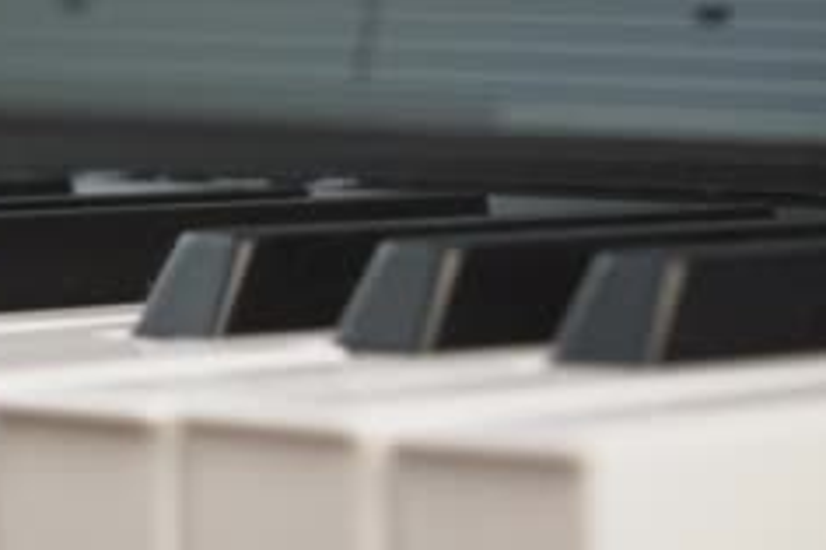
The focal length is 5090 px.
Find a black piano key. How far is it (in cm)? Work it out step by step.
Pixel: (313, 271)
Edge pixels: (145, 306), (691, 208)
Size in pixels = sqrt((691 - 145)^2 + (306 - 208)^2) = 555 px
Real size: about 5.4 cm
Distance = focal length * real size / size in pixels = 5090 * 5.4 / 555 = 49.5 cm
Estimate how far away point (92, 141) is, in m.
0.666
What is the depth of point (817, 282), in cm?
48.0
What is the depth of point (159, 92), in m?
0.665
